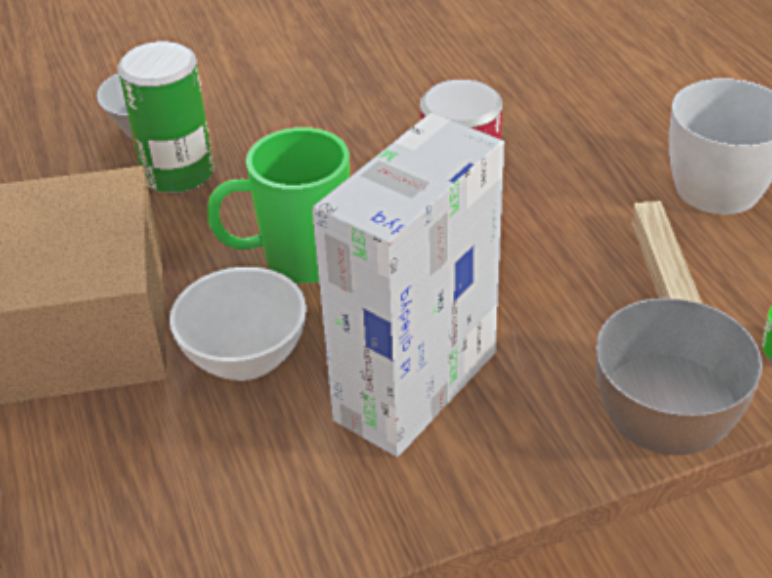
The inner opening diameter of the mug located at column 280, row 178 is 7.2 centimeters.
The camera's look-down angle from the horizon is 43°.
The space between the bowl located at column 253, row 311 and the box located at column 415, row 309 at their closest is 4.5 centimeters.
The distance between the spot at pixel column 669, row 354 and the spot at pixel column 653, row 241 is 11.3 centimeters.
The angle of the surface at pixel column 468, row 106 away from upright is 90°.
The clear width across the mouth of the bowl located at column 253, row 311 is 9.3 centimeters.
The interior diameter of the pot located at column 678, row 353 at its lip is 11.0 centimeters.
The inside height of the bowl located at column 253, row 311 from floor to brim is 4.7 centimeters.
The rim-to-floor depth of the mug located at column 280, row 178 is 9.7 centimeters.
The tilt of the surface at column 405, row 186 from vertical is 90°.
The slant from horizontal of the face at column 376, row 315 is 90°.
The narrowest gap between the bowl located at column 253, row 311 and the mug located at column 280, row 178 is 3.7 centimeters.
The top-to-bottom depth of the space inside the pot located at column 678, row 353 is 4.9 centimeters.
